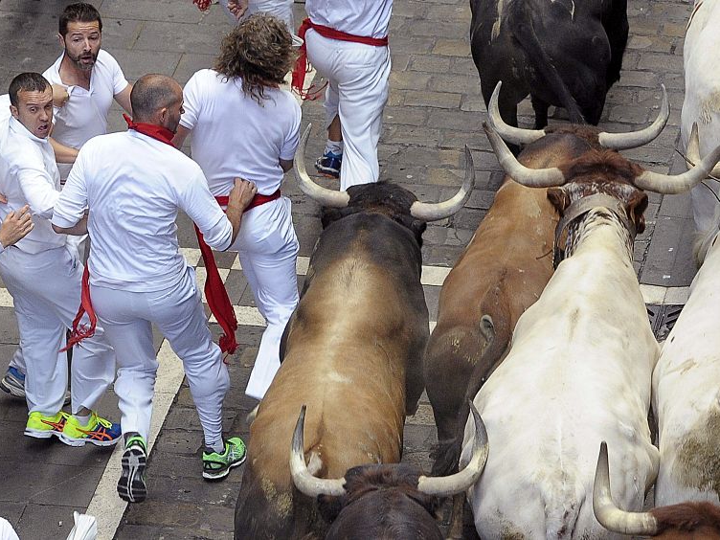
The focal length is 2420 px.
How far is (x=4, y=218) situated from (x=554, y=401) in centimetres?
471

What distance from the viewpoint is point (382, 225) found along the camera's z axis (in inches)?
536

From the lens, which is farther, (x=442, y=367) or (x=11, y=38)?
(x=11, y=38)

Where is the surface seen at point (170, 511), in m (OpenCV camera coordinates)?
(-1.12, 1.43, 14.31)

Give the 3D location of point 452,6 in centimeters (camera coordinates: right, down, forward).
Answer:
(93, -266, 2439)

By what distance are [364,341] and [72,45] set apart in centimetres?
329

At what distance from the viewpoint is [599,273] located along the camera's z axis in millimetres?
11444

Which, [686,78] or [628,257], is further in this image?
[686,78]

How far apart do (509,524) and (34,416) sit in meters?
5.71

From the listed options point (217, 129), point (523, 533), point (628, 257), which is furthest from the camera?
point (217, 129)

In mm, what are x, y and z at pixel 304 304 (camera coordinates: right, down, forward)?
(-295, 187, 12985)

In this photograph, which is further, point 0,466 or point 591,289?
point 0,466

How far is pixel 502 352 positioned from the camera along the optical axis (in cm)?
1208

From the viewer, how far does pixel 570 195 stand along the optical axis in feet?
40.6

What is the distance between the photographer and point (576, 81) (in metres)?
18.2

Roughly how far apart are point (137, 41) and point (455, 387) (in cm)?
1125

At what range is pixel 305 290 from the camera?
44.2 feet

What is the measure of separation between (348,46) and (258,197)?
3.12 meters

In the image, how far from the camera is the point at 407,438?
15289 millimetres

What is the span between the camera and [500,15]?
1825 centimetres

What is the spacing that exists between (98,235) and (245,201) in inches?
50.5

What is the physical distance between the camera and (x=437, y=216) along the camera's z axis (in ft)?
44.3

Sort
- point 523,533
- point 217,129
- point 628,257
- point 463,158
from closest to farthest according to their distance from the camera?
point 523,533, point 628,257, point 217,129, point 463,158
